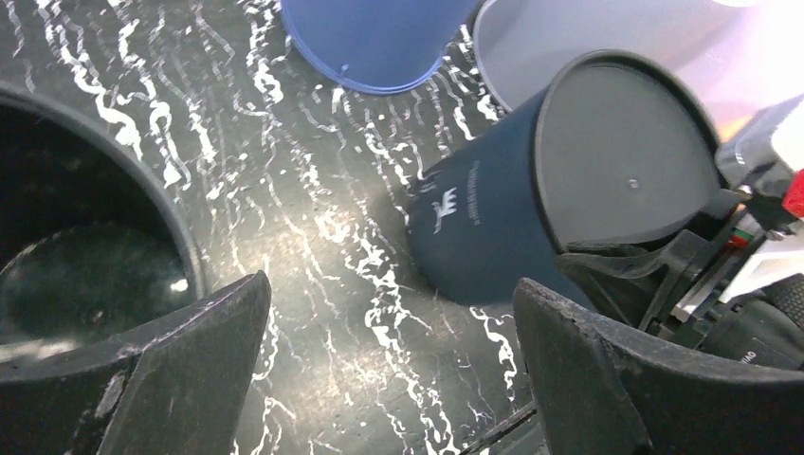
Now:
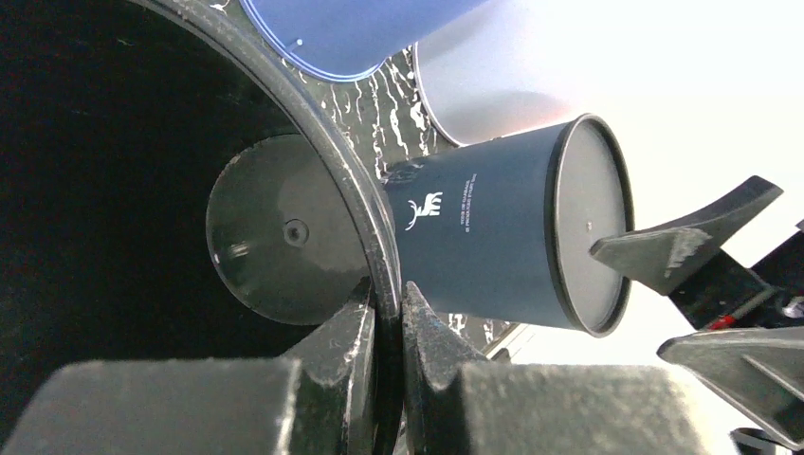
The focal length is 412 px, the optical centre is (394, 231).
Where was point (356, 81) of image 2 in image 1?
[414, 89]
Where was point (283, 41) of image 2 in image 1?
[335, 68]
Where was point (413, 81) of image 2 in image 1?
[478, 75]
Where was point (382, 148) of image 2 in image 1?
[449, 145]
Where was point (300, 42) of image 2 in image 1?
[345, 67]
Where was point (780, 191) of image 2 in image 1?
out of view
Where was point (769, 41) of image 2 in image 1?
out of view
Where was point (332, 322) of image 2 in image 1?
on the gripper
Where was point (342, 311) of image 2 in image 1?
on the gripper
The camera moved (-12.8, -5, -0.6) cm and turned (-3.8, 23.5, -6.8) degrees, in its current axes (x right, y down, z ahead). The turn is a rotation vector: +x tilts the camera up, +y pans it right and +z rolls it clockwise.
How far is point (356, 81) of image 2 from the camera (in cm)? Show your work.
In image 1: (414, 89)
Lens distortion: small
Corrected for the turn = (414, 89) rotated by (3.8, -23.5, 6.8) degrees = (257, 41)
Parallax in x = 257 - 356 = -99 px
Pixels from centre = 257 - 394 = -137 px
Depth = (focal length × move right - pixels from centre × move ahead) / parallax = (412 × (-12.8) - (-137) × (-0.6)) / (-99) = (-5273.6 - 82.2) / (-99) = -5355.8 / (-99) = 54.1 cm
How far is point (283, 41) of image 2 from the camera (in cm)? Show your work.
In image 1: (335, 68)
Lens distortion: small
Corrected for the turn = (335, 68) rotated by (3.8, -23.5, 6.8) degrees = (162, -11)
Parallax in x = 162 - 283 = -121 px
Pixels from centre = 162 - 394 = -232 px
Depth = (focal length × move right - pixels from centre × move ahead) / parallax = (412 × (-12.8) - (-232) × (-0.6)) / (-121) = (-5273.6 - 139.2) / (-121) = -5412.8 / (-121) = 44.7 cm
